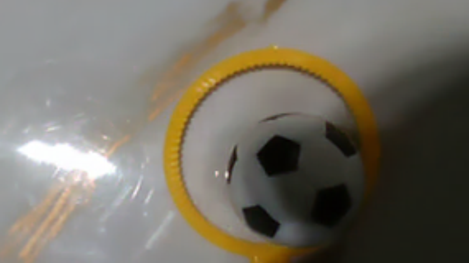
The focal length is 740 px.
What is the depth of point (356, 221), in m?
0.214
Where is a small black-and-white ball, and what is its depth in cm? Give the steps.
Location: (295, 166)
Endpoints: (233, 148), (357, 210)
Size in pixels = sqrt((357 - 233)^2 + (210 - 148)^2) = 139 px
Real size ≈ 3.4 cm
Depth = focal length * real size / size in pixels = 740 * 3.4 / 139 = 18.1 cm
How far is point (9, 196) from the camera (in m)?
0.215
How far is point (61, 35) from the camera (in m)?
0.216
